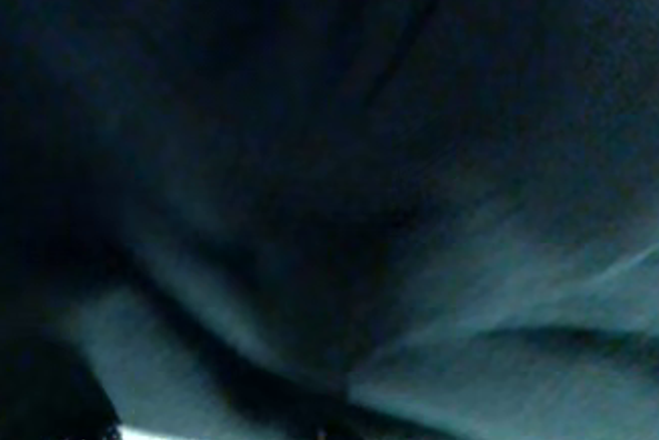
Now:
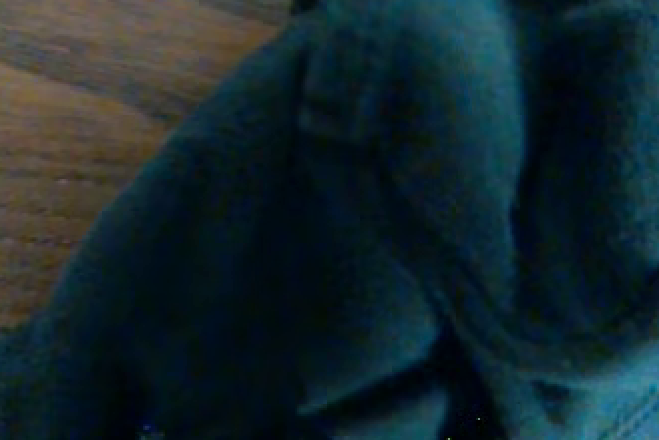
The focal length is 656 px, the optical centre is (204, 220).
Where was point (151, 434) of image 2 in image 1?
moved
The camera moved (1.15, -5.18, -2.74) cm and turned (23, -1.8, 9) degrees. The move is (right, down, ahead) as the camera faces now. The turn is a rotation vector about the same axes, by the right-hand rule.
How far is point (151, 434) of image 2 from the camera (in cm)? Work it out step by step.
Match in image 1: it moved, so can't triangulate
Depth ≈ 8.9 cm
